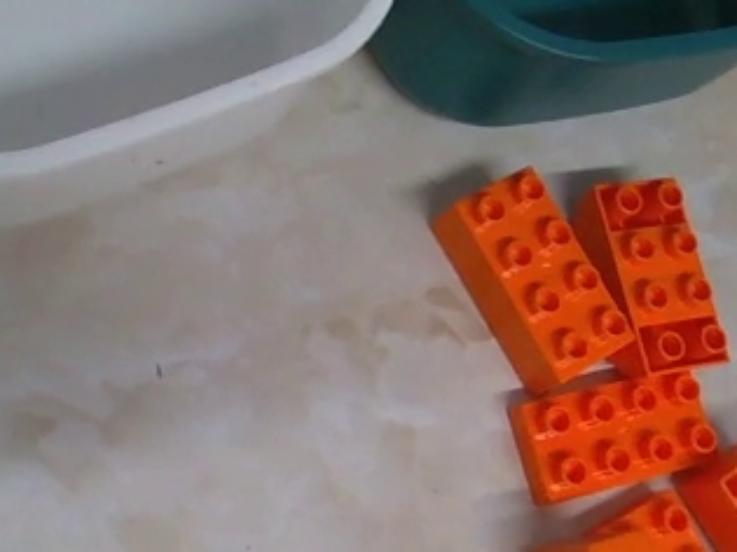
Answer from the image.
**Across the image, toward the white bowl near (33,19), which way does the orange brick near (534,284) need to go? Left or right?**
left

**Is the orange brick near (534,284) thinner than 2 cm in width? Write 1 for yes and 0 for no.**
0

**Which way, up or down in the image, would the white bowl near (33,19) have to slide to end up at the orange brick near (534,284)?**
down

